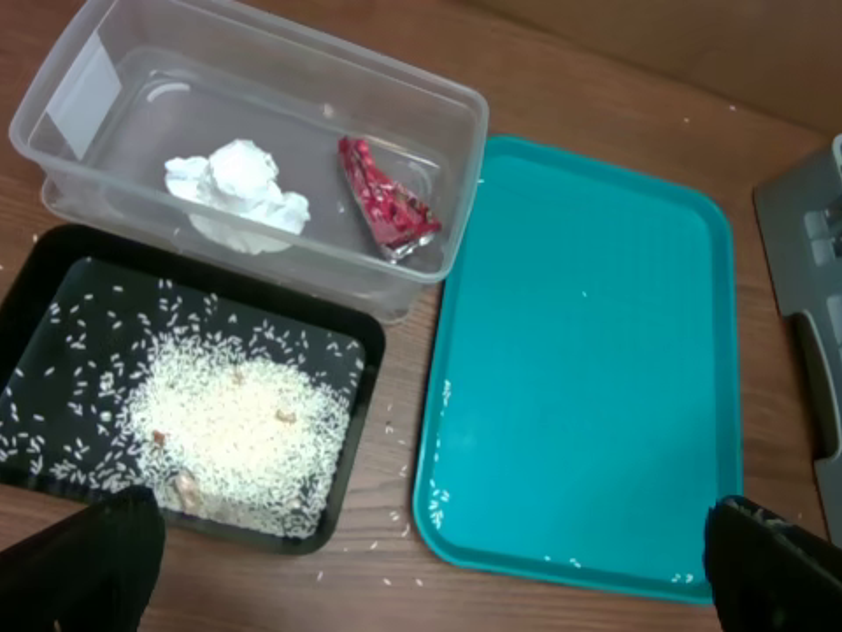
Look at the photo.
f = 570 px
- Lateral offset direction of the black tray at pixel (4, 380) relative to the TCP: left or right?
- Left
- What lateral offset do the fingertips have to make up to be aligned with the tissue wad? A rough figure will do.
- Left 16 centimetres
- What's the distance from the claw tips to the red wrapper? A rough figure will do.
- 45 centimetres
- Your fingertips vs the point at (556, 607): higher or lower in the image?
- Higher
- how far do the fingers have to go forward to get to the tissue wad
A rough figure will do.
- 39 centimetres
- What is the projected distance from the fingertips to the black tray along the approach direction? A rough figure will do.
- 27 centimetres
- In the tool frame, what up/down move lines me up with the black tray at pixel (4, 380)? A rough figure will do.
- Down 15 centimetres
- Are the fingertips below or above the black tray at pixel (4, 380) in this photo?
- Below
